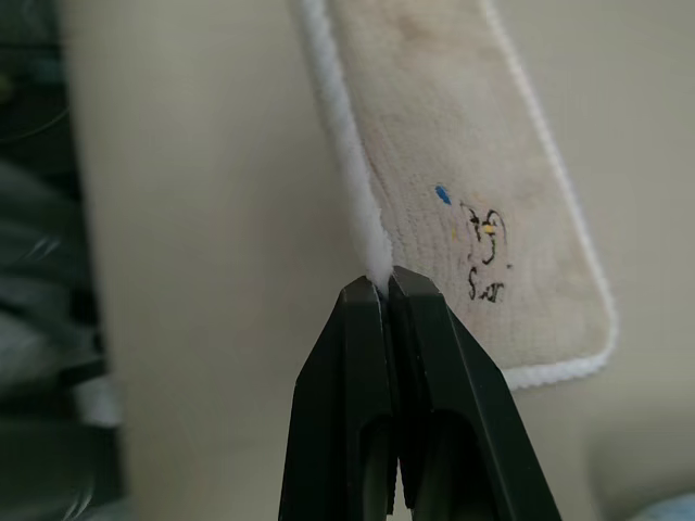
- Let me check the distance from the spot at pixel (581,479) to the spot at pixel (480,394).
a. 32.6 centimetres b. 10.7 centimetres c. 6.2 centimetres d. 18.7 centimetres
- d
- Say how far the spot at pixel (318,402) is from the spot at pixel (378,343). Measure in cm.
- 1.3 centimetres
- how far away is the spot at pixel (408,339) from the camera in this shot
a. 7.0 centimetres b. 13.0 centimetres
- a
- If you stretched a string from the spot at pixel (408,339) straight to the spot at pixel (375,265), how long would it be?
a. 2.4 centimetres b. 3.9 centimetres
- a
